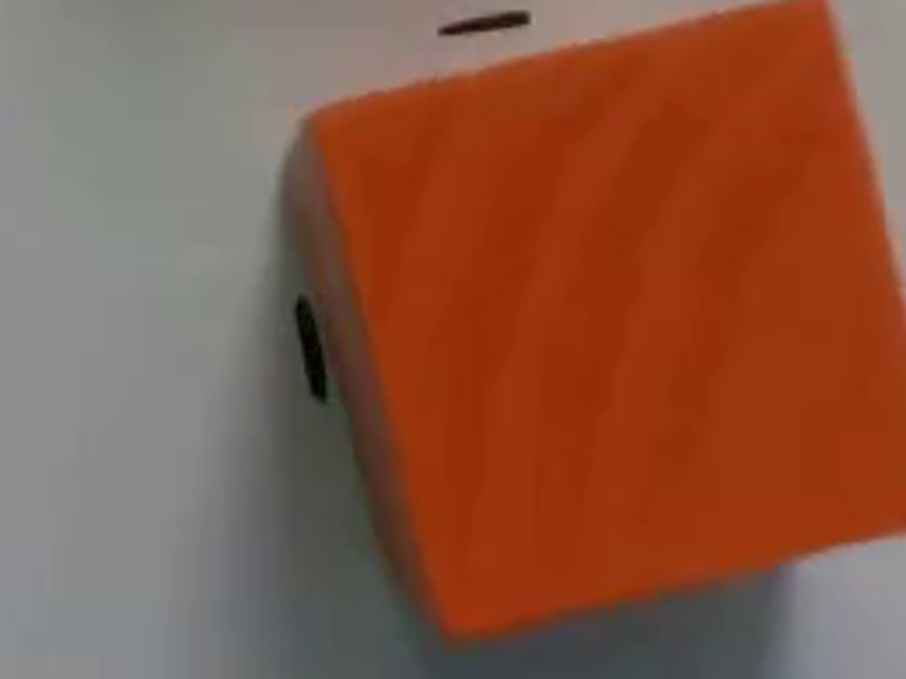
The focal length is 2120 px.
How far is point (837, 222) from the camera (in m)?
0.190
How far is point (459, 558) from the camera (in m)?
0.186
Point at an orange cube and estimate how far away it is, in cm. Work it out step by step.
Location: (610, 285)
Edges: (549, 54), (681, 587)
Size in pixels = sqrt((681 - 549)^2 + (587 - 54)^2) = 549 px
Actual size ≈ 4.9 cm
Distance from the camera = focal length * actual size / size in pixels = 2120 * 4.9 / 549 = 18.9 cm
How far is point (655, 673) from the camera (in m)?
0.246
